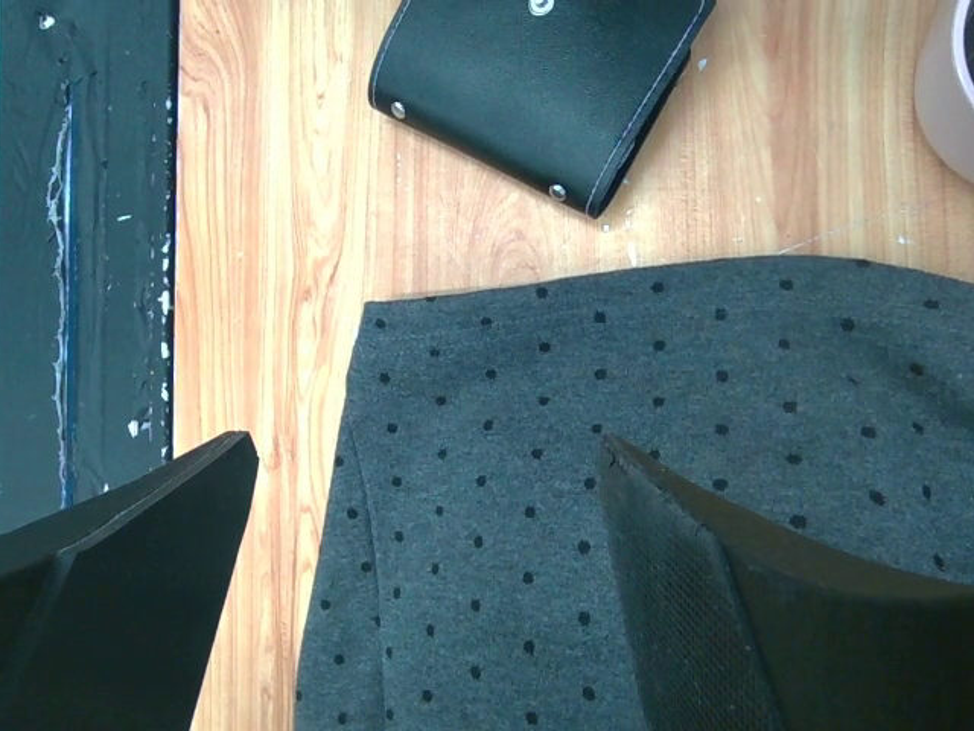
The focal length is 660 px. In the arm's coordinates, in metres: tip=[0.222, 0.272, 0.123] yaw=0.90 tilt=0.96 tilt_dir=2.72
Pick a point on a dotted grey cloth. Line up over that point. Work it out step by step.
Dotted grey cloth: at (860, 392)
Where the gripper would land: (514, 429)
Error right in the picture: about 0.110 m
Error up in the picture: about 0.014 m
Picture right, in the arm's axes = (cos(yaw), sin(yaw)) = (cos(0.90), sin(0.90)) = (0.622, 0.783)
Picture up, in the arm's axes = (-sin(yaw), cos(yaw)) = (-0.783, 0.622)
Move = error right * picture right + error up * picture up = 0.110 * (0.622, 0.783) + 0.014 * (-0.783, 0.622) = (0.057, 0.095) m
Goal = tip + move = (0.222, 0.272) + (0.057, 0.095) = (0.279, 0.367) m
Length of the move = sqrt(0.057^2 + 0.095^2) = 0.111 m
Lined up before the move (within 0.02 m)? 0.111 >= 0.02, so no
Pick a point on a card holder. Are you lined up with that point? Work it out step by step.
Card holder: at (528, 79)
Where the gripper would land: (514, 429)
Error right in the picture: about 0.009 m
Error up in the picture: about 0.122 m
Picture right, in the arm's axes = (cos(yaw), sin(yaw)) = (cos(0.90), sin(0.90)) = (0.622, 0.783)
Picture up, in the arm's axes = (-sin(yaw), cos(yaw)) = (-0.783, 0.622)
Move = error right * picture right + error up * picture up = 0.009 * (0.622, 0.783) + 0.122 * (-0.783, 0.622) = (-0.090, 0.083) m
Goal = tip + move = (0.222, 0.272) + (-0.090, 0.083) = (0.132, 0.355) m
Length of the move = sqrt((-0.090)^2 + 0.083^2) = 0.122 m
Lined up (within 0.02 m)? 0.122 >= 0.02, so no
